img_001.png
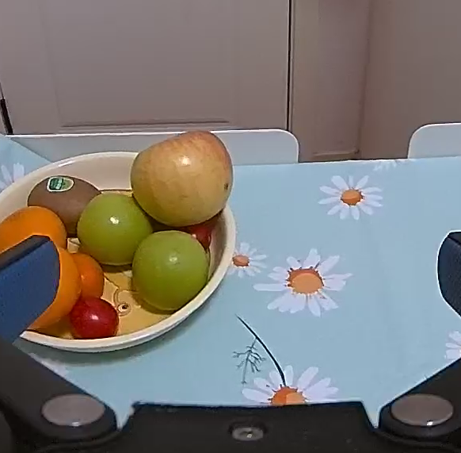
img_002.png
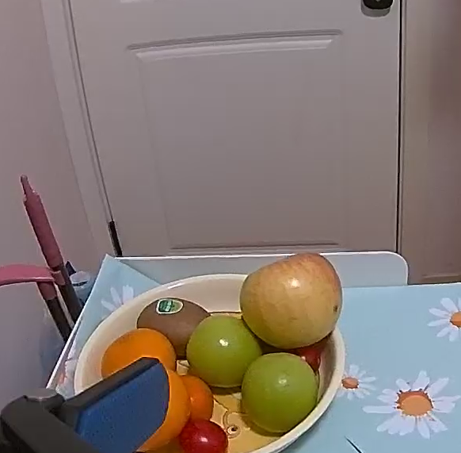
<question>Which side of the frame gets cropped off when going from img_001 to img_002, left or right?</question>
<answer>right</answer>
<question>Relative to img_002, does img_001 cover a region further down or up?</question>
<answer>down</answer>
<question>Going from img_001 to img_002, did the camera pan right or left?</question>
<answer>left</answer>
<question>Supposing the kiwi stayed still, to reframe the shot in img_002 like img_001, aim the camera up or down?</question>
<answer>down</answer>
